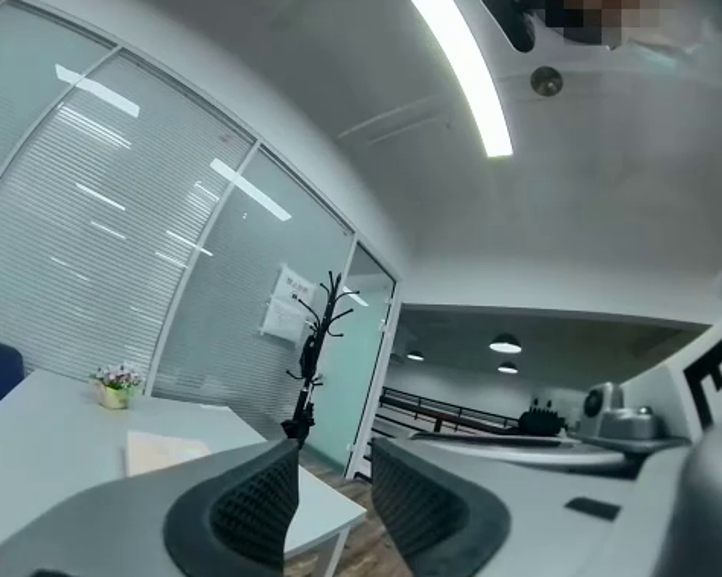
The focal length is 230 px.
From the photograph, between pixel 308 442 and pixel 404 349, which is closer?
pixel 308 442

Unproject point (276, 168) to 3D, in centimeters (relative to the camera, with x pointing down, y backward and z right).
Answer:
(-83.3, -143.4, -55.0)

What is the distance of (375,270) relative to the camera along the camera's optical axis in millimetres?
2393

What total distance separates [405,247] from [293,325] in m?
1.837

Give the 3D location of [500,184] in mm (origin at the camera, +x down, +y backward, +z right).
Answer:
(-1241, -2461, 1632)

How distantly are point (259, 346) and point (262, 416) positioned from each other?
47.4cm

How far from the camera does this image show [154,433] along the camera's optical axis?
0.484 m

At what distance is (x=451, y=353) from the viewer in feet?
18.932

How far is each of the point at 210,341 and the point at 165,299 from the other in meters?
0.328

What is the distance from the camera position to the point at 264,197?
135.4 centimetres

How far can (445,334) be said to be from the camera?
19.423ft

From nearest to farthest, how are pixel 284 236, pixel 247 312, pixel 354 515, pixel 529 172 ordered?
pixel 354 515 < pixel 247 312 < pixel 284 236 < pixel 529 172

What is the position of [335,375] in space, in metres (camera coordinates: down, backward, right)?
(0.753, -1.883, -0.211)

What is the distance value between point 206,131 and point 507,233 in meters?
2.820

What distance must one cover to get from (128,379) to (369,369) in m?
2.013

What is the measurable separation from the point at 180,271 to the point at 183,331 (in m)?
0.301

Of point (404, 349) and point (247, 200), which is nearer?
point (247, 200)

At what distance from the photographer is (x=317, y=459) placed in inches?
66.92

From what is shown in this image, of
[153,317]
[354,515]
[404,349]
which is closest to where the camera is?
[354,515]

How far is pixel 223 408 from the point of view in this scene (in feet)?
3.240

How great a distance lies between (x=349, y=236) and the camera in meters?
2.009

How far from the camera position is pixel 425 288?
2.614 m

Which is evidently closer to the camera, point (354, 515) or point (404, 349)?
point (354, 515)
